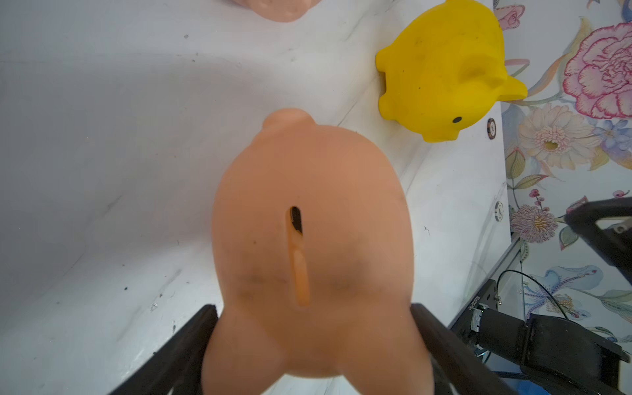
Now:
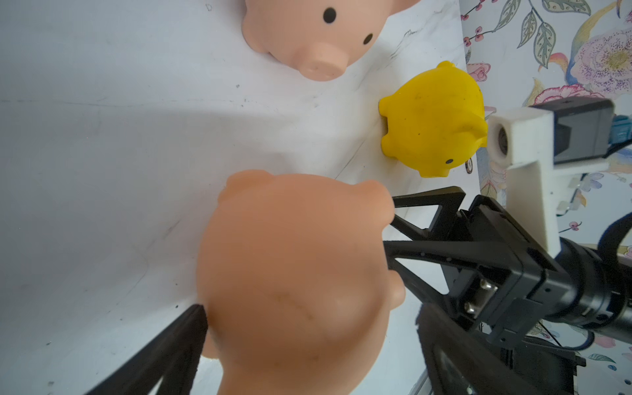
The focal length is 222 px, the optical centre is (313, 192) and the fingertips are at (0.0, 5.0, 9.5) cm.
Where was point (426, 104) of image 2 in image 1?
[428, 49]
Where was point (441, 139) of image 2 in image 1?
[447, 92]
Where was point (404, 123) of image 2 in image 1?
[402, 77]
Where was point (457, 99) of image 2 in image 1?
[466, 38]
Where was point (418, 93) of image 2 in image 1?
[419, 36]
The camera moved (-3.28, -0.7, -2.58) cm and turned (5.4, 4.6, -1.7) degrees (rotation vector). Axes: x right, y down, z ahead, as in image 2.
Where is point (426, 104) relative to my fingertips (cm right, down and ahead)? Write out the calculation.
In image 1: (428, 49)
Lens distortion: small
Corrected for the turn = (428, 49) rotated by (-5.4, -4.6, 1.7) degrees = (405, 84)
Parallax in x = 405 - 426 = -21 px
Pixels from centre = 405 - 313 = 92 px
Depth = (focal length × move right - pixels from centre × move ahead) / parallax = (222 × (-3.28) - 92 × (-2.58)) / (-21) = (-728.16 - (-237.36)) / (-21) = -490.8 / (-21) = 23.4 cm
Right of the camera ≈ 11.9 cm
Down from the camera ≈ -8.7 cm
From the fingertips = (right, down, depth) - fingertips = (11.9, -8.7, 23.4) - (0.0, 5.0, 9.5) = (11.9, -13.7, 13.9) cm
Between the fingers? no
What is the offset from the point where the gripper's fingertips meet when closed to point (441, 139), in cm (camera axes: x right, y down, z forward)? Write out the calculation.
In image 1: (447, 92)
Lens distortion: small
Corrected for the turn = (447, 92) rotated by (-5.4, -4.6, 1.7) degrees = (422, 123)
Parallax in x = 422 - 441 = -19 px
Pixels from centre = 422 - 313 = 109 px
Depth = (focal length × move right - pixels from centre × move ahead) / parallax = (222 × (-3.28) - 109 × (-2.58)) / (-19) = (-728.16 - (-281.22)) / (-19) = -446.94 / (-19) = 23.5 cm
Right of the camera ≈ 13.6 cm
Down from the camera ≈ -5.3 cm
From the fingertips = (right, down, depth) - fingertips = (13.6, -5.3, 23.5) - (0.0, 5.0, 9.5) = (13.6, -10.3, 14.0) cm
Between the fingers? no
